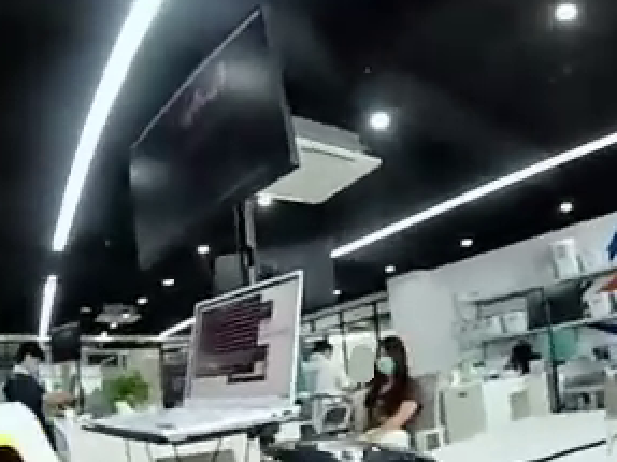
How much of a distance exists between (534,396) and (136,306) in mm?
5236

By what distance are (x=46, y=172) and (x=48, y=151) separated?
0.343 m

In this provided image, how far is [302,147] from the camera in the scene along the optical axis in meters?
3.125

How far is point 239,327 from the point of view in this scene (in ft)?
2.825

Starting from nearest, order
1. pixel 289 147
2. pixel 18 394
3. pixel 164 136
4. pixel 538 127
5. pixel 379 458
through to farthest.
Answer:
pixel 379 458, pixel 289 147, pixel 164 136, pixel 18 394, pixel 538 127

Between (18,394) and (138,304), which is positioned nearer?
(18,394)

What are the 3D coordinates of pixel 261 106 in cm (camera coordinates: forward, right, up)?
(75.0, -8.1, 21.3)

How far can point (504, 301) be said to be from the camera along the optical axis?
5181 mm

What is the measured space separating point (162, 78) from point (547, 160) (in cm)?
317.4

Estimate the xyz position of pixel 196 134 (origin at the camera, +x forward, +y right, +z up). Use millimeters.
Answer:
(903, -229, 203)

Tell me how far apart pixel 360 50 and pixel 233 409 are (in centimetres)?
267.9

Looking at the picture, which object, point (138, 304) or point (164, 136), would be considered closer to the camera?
point (164, 136)

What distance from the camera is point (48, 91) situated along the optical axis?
2761mm

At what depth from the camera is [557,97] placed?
3244 millimetres

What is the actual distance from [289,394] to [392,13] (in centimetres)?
255.2

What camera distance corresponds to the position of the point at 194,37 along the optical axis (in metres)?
2.661

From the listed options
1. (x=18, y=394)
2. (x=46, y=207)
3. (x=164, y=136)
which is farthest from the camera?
(x=46, y=207)

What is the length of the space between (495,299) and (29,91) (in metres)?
5.280

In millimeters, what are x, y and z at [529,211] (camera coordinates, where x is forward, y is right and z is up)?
(5175, 2721, 322)

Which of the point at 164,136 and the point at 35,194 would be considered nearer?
the point at 164,136

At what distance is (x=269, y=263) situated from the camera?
7.066 ft

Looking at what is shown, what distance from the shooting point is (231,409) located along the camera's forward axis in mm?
748

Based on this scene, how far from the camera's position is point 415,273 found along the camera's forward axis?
5.889 meters
